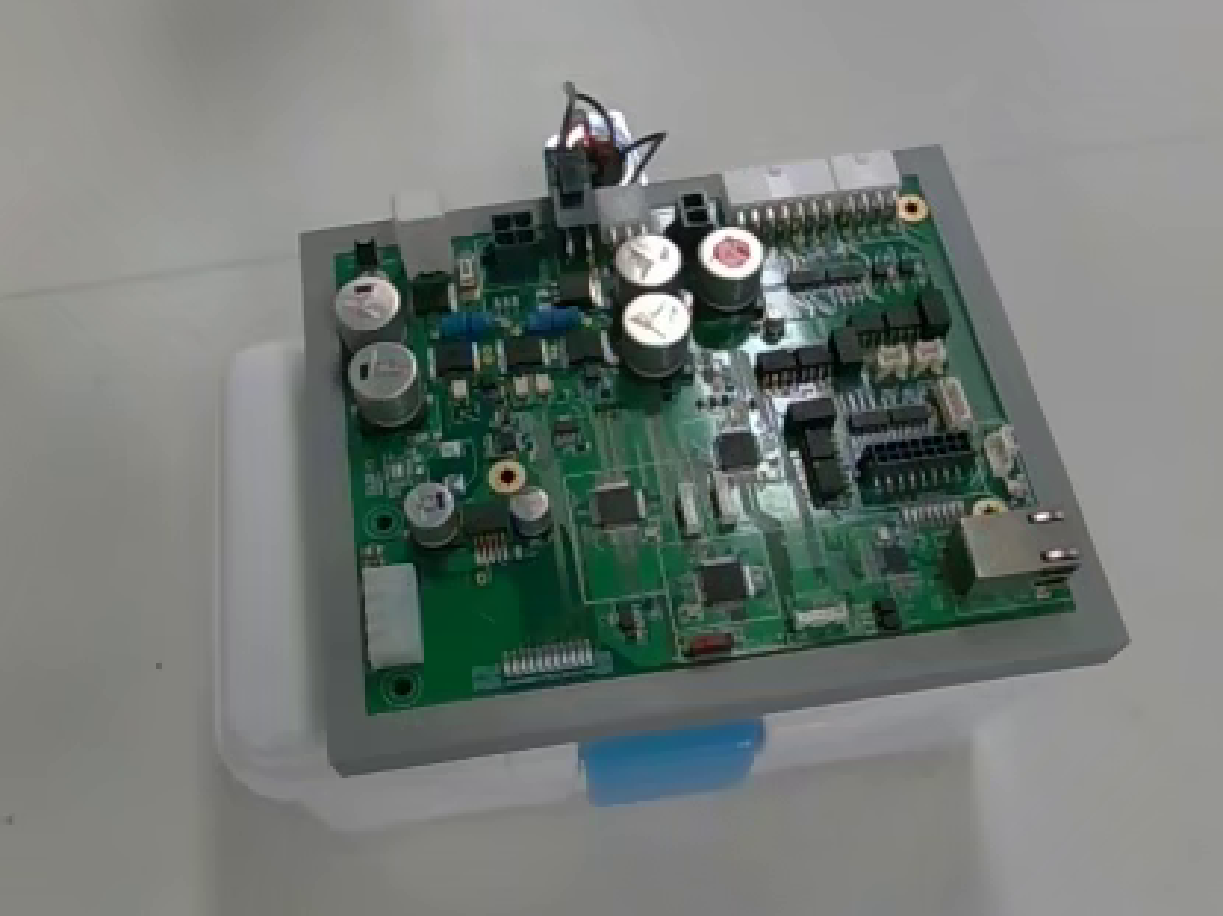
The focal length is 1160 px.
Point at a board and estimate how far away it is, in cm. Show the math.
Pixel: (705, 513)
Edge pixels: (348, 471), (998, 395)
Size in the image = √((998 - 348)² + (471 - 395)²) = 654 px
Actual size ≈ 17.3 cm
Distance = focal length × actual size / size in the image = 1160 × 17.3 / 654 = 30.7 cm
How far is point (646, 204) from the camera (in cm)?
33.1
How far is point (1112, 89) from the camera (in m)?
0.54
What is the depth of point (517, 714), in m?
0.28
